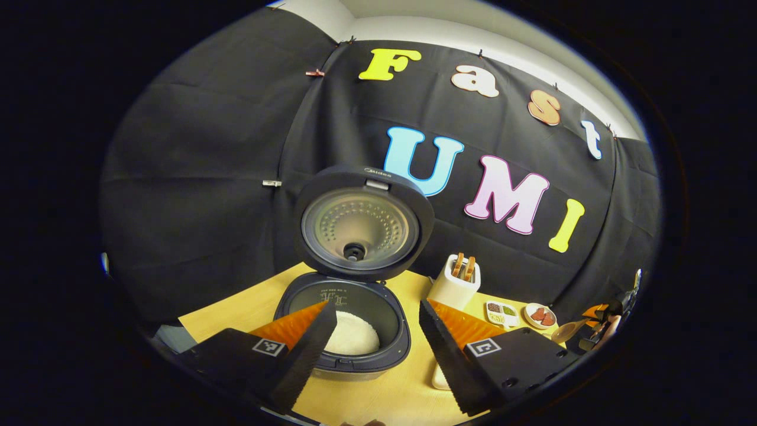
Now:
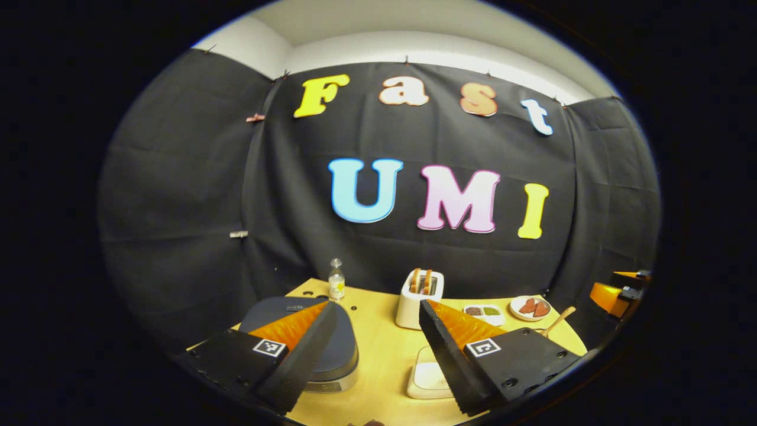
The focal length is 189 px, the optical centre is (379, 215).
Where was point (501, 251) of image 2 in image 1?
[530, 256]
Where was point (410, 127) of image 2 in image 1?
[478, 114]
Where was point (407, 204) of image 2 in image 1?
[458, 187]
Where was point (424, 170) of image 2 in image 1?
[483, 159]
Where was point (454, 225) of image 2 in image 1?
[498, 218]
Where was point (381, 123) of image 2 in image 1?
[449, 104]
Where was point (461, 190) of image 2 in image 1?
[513, 187]
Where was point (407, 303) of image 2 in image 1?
[448, 286]
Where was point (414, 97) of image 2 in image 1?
[485, 88]
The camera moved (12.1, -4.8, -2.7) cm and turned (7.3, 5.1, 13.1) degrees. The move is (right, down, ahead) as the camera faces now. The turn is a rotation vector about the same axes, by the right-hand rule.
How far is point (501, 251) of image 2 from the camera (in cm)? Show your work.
Same point in image 1: (530, 256)
Lens distortion: too large to triangulate
Depth by eye ~ 72.6 cm
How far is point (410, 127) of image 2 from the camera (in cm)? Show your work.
Same point in image 1: (478, 114)
Lens distortion: too large to triangulate
Depth by eye ~ 75.5 cm
